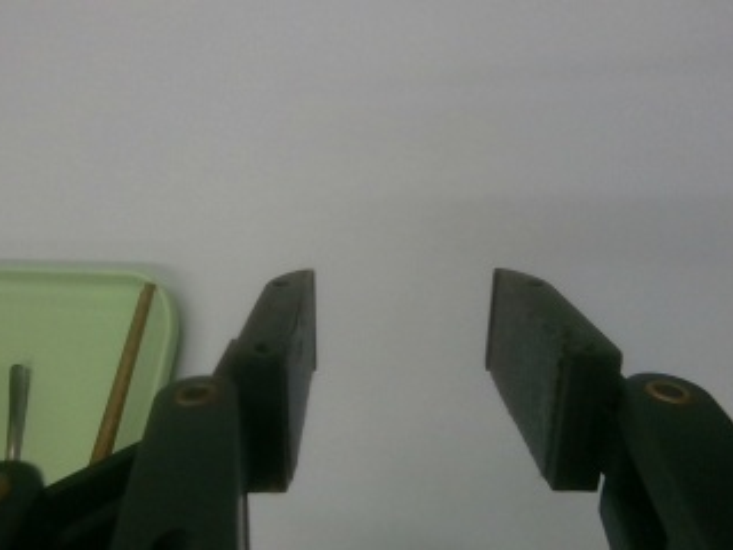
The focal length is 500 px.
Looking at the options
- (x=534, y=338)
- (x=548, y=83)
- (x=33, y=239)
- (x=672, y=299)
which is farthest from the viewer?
(x=33, y=239)

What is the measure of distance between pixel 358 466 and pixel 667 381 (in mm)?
152

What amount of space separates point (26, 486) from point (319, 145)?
0.210m

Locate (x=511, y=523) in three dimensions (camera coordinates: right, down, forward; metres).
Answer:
(0.053, 0.090, 0.181)

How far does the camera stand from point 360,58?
251 millimetres

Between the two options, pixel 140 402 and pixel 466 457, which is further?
pixel 140 402

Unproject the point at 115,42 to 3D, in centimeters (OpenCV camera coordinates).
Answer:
(-16.0, -14.9, 31.4)

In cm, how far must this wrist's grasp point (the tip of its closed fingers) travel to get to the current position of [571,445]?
4.9

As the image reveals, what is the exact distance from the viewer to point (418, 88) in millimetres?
236

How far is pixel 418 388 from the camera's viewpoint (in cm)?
20.1

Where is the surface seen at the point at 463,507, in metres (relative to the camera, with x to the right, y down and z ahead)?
(0.036, 0.087, 0.186)

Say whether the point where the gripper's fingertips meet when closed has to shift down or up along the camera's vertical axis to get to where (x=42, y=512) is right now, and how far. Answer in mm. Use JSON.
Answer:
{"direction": "down", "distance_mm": 21}

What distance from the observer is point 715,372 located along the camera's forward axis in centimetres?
17.5

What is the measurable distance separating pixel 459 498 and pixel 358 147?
6.24 inches

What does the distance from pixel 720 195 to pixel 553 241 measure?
6.1 cm

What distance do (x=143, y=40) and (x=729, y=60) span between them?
0.308 metres

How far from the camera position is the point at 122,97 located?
29.9 cm

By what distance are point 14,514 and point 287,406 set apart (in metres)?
0.035

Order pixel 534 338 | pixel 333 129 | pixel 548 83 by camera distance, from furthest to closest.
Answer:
1. pixel 333 129
2. pixel 548 83
3. pixel 534 338

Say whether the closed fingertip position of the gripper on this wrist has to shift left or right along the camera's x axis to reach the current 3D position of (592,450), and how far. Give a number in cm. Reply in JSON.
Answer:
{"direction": "right", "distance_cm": 2.6}

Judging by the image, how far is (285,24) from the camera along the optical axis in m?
0.273

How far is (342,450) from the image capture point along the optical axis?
20.5 cm

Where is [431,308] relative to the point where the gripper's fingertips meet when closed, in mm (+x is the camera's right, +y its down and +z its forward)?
(20, 7, 94)

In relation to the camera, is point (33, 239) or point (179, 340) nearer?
point (179, 340)

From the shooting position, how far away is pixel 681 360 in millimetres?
178

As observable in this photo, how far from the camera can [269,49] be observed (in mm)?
272

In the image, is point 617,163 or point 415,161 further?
point 415,161
